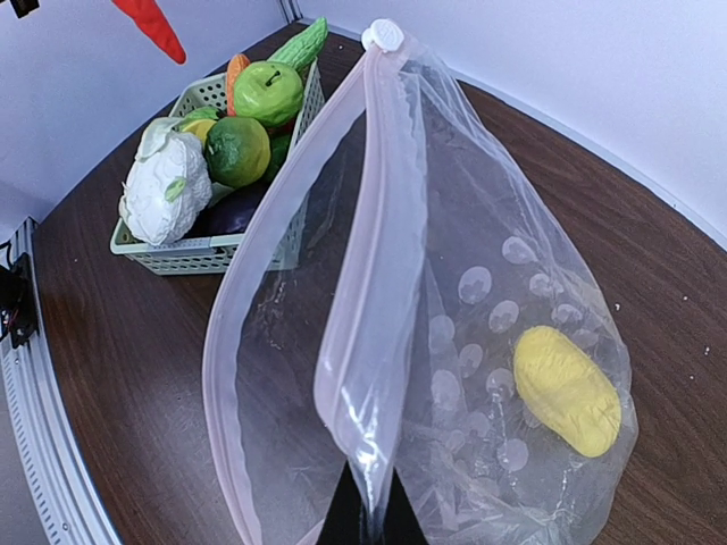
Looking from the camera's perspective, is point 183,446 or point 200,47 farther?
point 200,47

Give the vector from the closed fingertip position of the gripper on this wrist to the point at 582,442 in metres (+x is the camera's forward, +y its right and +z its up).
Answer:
(0.162, 0.168, -0.083)

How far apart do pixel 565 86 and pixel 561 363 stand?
33.4 cm

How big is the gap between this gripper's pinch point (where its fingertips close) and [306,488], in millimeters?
255

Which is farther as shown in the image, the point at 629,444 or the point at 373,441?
the point at 629,444

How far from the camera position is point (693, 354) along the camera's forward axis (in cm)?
27.3

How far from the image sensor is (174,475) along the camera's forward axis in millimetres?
312

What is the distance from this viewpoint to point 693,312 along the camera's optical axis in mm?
291

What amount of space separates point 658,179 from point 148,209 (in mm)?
558

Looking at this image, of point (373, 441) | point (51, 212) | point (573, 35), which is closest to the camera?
point (373, 441)

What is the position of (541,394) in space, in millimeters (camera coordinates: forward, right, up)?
(285, 142, -103)

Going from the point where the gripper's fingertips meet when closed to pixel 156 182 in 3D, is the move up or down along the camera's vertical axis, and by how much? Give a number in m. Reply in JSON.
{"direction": "up", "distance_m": 0.133}

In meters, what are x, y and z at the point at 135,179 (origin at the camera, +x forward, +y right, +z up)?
(0.317, -0.224, 0.087)

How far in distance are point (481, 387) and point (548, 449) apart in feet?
0.27

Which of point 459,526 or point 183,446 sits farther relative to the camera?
point 183,446

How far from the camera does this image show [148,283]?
42.8 centimetres

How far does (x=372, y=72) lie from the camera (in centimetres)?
12.8

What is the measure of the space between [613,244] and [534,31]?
26.8cm

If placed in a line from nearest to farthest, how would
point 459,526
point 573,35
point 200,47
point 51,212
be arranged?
point 459,526, point 573,35, point 51,212, point 200,47

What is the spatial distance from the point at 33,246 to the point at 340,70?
0.65 meters

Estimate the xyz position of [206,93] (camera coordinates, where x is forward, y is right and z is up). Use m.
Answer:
(0.493, -0.240, 0.260)

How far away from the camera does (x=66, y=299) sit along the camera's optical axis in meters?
0.45

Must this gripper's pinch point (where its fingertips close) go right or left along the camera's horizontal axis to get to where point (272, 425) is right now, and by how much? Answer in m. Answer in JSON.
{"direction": "left", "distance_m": 0.092}

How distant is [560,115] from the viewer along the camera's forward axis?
435 millimetres

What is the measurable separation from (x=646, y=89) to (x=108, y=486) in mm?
732

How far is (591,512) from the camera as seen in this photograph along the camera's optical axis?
24.0 centimetres

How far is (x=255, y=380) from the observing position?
0.35m
